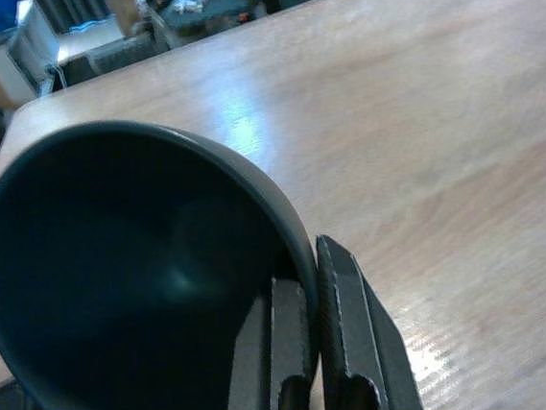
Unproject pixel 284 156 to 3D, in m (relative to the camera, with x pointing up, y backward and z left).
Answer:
(0.033, -0.265, -0.008)

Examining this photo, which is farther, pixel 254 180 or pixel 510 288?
pixel 510 288

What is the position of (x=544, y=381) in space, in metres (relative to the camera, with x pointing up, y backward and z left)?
(-0.059, -0.129, -0.091)

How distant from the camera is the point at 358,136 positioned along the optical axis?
0.263m

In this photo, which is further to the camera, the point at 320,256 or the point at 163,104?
the point at 163,104

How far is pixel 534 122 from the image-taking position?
0.232 meters

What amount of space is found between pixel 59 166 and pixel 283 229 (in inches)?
2.32

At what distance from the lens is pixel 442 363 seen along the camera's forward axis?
14.0cm

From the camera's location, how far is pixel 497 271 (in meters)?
0.164

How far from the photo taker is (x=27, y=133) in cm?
40.2

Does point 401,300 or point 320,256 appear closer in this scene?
point 320,256

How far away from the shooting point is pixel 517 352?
0.451 feet

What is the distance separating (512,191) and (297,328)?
0.176 meters

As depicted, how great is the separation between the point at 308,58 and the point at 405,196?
0.233 m

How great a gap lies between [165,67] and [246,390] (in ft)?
1.518

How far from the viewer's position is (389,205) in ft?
0.679

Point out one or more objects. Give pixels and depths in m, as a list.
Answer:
- dark bowl [130, 272]: 0.133 m

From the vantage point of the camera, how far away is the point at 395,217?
0.200 meters
